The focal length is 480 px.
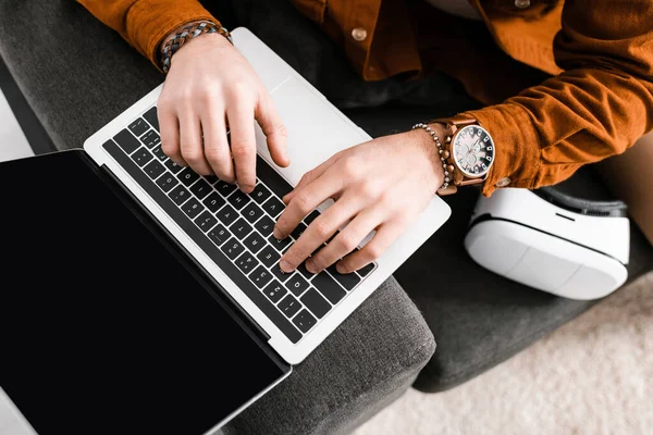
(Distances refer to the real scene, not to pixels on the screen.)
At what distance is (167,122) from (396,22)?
1.56 ft

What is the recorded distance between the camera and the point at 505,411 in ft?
4.13

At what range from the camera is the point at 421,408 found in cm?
125

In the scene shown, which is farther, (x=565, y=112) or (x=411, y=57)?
(x=411, y=57)

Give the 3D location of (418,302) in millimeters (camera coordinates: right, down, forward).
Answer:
(170, 158, 892)

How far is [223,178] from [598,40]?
55 centimetres

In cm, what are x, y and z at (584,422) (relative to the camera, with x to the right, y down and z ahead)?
(68, 54, 126)

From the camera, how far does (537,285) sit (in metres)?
0.89

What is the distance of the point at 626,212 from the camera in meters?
0.93

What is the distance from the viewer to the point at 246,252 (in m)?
0.62

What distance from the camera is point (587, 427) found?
1.26 m

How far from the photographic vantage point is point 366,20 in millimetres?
796

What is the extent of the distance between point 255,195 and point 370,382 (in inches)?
11.5

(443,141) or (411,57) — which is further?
(411,57)

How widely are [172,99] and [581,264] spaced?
70 cm

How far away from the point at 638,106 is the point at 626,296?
927 millimetres

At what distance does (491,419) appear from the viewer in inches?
49.3

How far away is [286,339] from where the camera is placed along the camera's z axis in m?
0.59

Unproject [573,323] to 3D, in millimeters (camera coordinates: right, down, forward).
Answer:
(695, 299, 1357)

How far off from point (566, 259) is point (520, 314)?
0.15 metres

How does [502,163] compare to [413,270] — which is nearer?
[502,163]
